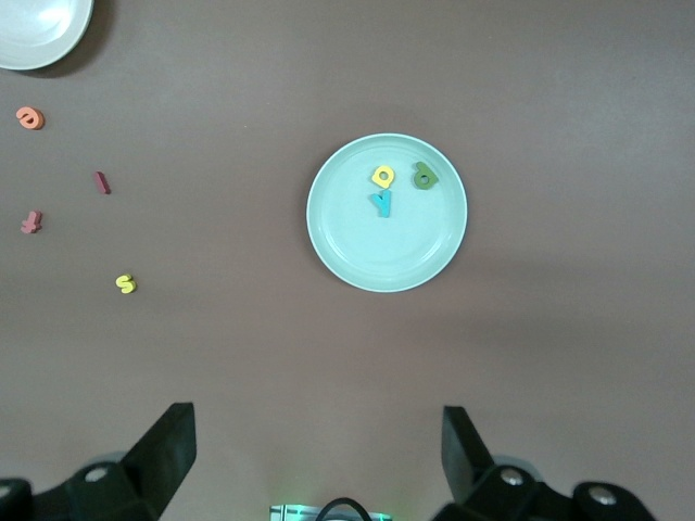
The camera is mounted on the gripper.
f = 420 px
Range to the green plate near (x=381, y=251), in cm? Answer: about 55.5cm
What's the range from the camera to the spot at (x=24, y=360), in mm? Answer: about 614mm
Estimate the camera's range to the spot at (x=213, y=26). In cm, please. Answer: about 49.3cm
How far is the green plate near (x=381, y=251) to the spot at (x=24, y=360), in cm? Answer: about 54.9cm
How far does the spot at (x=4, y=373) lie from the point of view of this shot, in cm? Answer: about 62.0cm
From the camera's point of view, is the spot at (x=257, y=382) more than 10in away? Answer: yep
